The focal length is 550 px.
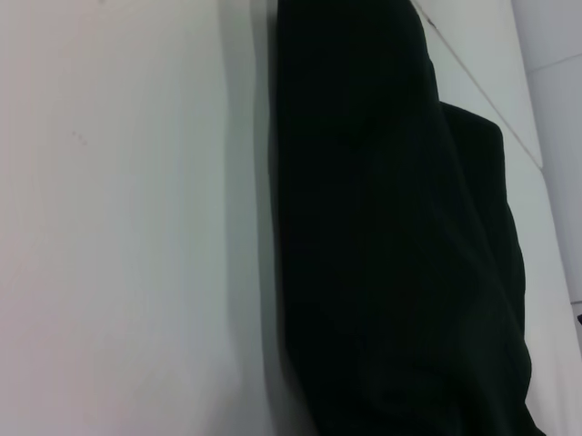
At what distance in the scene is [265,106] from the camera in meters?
0.227

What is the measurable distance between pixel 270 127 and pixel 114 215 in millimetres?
94

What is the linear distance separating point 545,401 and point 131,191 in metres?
0.489

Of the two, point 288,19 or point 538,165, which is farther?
point 538,165

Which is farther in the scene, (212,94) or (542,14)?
(542,14)

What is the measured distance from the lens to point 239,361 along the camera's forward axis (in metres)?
0.181

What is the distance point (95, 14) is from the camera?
0.525 feet

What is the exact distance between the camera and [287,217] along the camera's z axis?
216mm

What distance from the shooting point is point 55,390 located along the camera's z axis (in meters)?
0.126

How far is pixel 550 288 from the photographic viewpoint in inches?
26.09

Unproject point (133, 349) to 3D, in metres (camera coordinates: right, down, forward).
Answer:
(-0.040, 0.034, 0.146)

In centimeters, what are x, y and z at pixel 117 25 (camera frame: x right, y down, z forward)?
(-5.0, -5.8, 16.7)

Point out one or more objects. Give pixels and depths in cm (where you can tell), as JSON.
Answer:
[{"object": "table", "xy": [127, 227], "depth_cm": 15.3}, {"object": "shirt", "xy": [391, 236]}]

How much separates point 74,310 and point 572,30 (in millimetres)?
886

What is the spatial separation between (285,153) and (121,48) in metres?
0.080

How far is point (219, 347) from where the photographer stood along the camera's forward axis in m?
0.174

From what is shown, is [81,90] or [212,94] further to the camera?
[212,94]

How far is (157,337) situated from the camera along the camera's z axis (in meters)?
0.154
